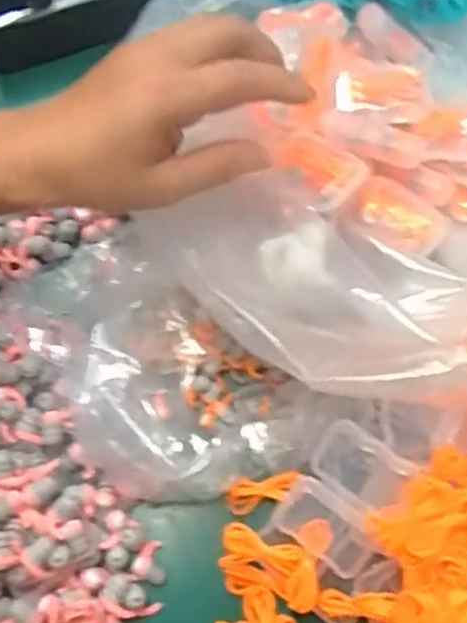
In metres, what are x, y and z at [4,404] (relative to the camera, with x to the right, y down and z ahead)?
(-0.135, 0.054, 0.415)

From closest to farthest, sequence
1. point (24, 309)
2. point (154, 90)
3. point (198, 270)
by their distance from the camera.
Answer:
point (154, 90) < point (198, 270) < point (24, 309)

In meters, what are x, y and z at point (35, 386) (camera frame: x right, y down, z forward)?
(-0.120, 0.045, 0.428)

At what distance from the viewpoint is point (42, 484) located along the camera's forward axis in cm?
40.3

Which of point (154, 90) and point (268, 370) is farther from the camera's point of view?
point (268, 370)

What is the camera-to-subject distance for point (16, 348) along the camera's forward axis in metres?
0.42

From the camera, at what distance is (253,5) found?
44.6 centimetres

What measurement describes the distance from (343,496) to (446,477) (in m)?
0.06

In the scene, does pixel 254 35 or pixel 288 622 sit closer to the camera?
pixel 254 35

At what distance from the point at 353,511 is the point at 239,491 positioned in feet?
0.23

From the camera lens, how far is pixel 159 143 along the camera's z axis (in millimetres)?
301

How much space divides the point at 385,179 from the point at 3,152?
20.6 centimetres

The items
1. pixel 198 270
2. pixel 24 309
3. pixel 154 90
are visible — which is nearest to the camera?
pixel 154 90

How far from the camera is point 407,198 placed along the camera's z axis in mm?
404

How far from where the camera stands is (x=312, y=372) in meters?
0.34

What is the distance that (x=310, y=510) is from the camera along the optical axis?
0.42 m

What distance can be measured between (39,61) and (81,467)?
30.7 centimetres

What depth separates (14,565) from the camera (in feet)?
1.26

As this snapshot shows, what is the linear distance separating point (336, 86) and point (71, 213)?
0.628ft

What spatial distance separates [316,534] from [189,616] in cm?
28.6

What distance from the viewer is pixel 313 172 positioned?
15.20 inches

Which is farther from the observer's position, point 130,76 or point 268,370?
point 268,370

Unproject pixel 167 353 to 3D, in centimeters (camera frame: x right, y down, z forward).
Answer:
(-4.2, 2.6, 44.1)
